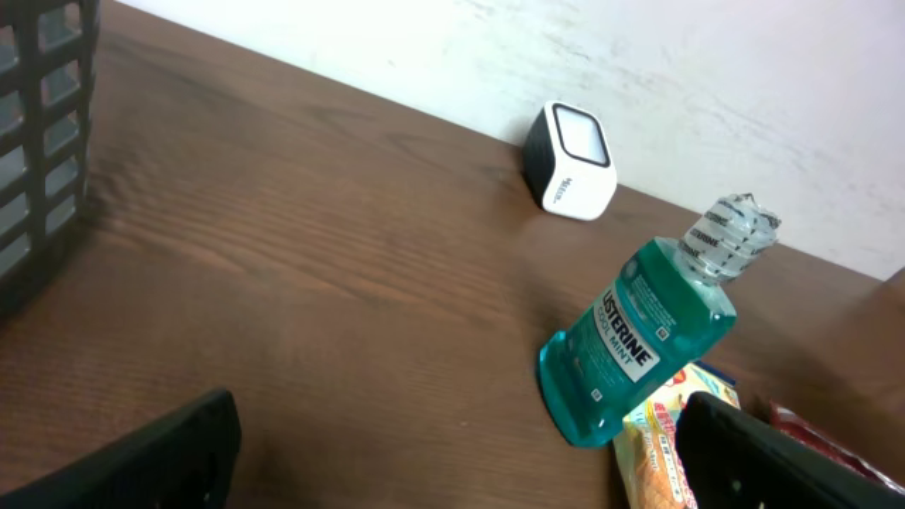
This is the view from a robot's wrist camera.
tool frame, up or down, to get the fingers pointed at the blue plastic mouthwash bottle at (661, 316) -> down
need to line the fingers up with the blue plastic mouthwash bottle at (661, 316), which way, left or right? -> right
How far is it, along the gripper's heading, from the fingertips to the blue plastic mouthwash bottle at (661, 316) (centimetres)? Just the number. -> 13.3
